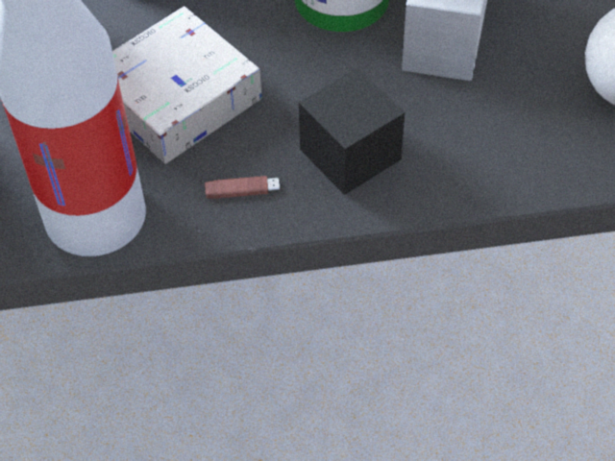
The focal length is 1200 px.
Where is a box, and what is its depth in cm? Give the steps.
Location: (182, 84)
Opposite edges: (146, 30), (215, 130)
Size in the image = √((215 - 146)² + (130 - 30)²) = 121 px
Actual size ≈ 7.9 cm
Distance = focal length · actual size / size in the image = 1200 · 7.9 / 121 = 78.3 cm
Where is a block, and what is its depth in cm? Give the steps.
Location: (351, 131)
Opposite edges: (325, 86), (378, 173)
Size in the image = √((378 - 325)² + (173 - 86)²) = 102 px
Actual size ≈ 6.2 cm
Distance = focal length · actual size / size in the image = 1200 · 6.2 / 102 = 72.9 cm
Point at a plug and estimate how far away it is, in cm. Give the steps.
Location: (240, 186)
Opposite edges: (205, 190), (279, 183)
Size in the image = √((279 - 205)² + (190 - 183)²) = 74 px
Actual size ≈ 4.4 cm
Distance = focal length · actual size / size in the image = 1200 · 4.4 / 74 = 71.4 cm
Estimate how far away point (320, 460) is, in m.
1.476
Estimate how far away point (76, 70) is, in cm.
57.8
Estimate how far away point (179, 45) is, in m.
0.748
